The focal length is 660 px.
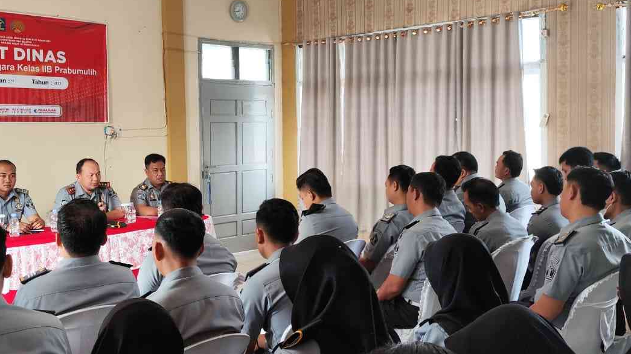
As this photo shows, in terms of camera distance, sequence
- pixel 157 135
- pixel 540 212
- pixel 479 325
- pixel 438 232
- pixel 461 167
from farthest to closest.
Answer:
pixel 157 135 → pixel 461 167 → pixel 540 212 → pixel 438 232 → pixel 479 325

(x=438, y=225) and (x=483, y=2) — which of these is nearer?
(x=438, y=225)

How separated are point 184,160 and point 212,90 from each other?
84 cm

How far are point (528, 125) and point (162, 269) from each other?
4.51 m

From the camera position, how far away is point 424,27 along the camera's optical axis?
21.4ft

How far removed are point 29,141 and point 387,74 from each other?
11.6 ft

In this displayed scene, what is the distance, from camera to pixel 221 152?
7.11 m

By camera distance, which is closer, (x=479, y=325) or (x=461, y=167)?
(x=479, y=325)

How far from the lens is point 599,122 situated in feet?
18.2

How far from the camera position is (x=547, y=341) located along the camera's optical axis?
1454 mm

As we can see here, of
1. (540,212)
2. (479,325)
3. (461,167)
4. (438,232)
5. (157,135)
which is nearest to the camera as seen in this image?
(479,325)

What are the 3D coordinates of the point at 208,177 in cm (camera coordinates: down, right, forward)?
(0, -113, 699)

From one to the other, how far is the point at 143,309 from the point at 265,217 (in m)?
1.09

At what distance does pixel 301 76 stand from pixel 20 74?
321cm

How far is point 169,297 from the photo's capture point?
2.08 meters

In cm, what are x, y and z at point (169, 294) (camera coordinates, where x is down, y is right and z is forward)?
(37, -46, 209)

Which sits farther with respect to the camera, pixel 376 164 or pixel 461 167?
pixel 376 164

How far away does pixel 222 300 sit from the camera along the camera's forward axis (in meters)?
2.18

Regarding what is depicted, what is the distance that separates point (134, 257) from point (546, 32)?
3.86m

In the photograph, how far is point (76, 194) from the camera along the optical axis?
16.9 ft

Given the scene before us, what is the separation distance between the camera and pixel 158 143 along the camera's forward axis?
651cm

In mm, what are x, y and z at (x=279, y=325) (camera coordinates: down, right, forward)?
(550, -136, 2478)

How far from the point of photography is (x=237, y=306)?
7.35 ft
